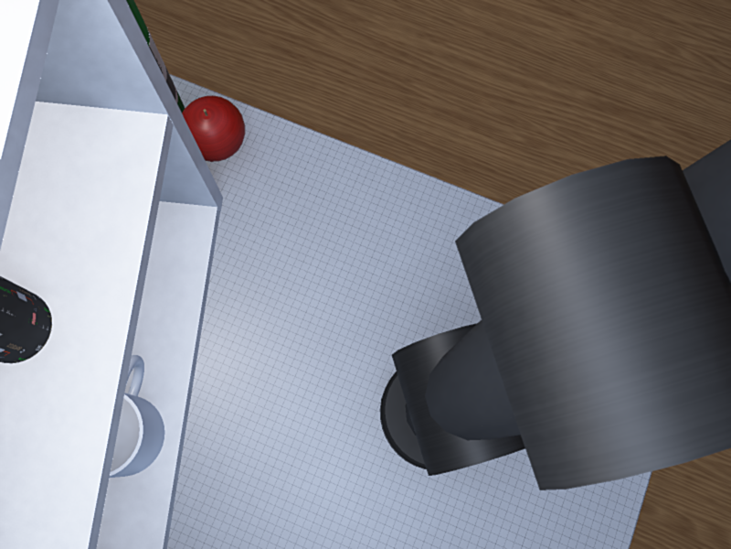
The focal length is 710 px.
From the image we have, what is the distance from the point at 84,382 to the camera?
506 mm

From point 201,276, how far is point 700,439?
600mm

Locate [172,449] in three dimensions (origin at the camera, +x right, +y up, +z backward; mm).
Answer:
(-190, -172, -701)

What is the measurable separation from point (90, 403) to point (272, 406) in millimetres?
253

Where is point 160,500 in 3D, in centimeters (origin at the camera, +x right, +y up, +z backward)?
(-19.8, -21.8, -68.9)

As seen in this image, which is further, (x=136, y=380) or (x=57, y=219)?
(x=136, y=380)

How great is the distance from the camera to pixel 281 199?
2.581ft

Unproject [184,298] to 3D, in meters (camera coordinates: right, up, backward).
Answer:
(-0.188, -0.025, -0.739)

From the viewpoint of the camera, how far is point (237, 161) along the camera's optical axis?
79.7cm

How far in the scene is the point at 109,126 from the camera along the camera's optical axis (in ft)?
1.82

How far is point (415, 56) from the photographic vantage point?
4.978 feet

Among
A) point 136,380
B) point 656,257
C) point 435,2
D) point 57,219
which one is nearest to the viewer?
point 656,257

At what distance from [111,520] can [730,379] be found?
2.034 ft

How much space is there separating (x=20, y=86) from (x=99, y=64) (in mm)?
174

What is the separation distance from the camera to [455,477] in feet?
2.35

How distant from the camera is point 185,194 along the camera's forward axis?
0.73 m

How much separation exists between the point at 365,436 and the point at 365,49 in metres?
1.02

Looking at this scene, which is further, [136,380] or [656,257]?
[136,380]

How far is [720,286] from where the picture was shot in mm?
231

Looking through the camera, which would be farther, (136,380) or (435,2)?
(435,2)

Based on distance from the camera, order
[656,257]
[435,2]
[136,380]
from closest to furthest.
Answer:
[656,257] → [136,380] → [435,2]

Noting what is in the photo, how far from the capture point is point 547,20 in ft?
5.07

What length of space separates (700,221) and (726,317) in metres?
0.04
